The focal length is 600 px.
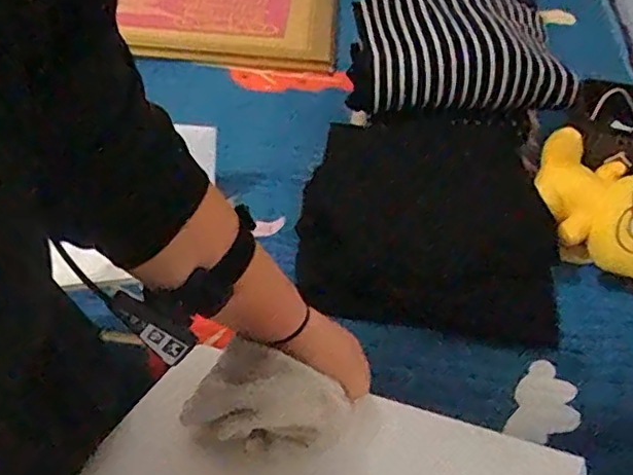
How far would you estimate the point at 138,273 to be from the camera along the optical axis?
1.379ft

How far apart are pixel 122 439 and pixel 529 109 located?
2.046 ft

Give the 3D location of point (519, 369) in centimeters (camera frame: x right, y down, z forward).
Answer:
(22.9, 15.0, 67.1)

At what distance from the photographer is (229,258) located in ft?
1.37

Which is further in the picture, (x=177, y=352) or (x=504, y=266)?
(x=504, y=266)

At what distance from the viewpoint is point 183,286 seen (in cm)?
41.8

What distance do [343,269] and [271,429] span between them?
0.48 metres

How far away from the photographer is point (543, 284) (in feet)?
2.46

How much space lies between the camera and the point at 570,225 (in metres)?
0.72

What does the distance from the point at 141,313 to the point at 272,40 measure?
2.541ft

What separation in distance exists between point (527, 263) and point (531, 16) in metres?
0.35

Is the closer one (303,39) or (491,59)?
(491,59)

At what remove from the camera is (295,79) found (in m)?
1.01

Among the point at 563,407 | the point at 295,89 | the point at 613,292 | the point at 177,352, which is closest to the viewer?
the point at 177,352

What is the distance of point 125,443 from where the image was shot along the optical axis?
51.6cm

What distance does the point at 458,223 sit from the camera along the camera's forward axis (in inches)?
31.97

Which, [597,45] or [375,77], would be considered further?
[597,45]

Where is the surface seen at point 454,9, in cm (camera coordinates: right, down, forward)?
(18.0, -29.6, 82.0)

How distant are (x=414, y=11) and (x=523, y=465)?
0.63 meters

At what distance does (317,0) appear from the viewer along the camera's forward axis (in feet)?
3.95

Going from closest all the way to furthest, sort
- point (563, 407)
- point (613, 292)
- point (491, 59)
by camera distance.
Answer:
1. point (563, 407)
2. point (613, 292)
3. point (491, 59)

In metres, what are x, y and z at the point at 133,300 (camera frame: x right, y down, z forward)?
(-0.130, 0.045, 0.426)

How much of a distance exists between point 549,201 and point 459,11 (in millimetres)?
278
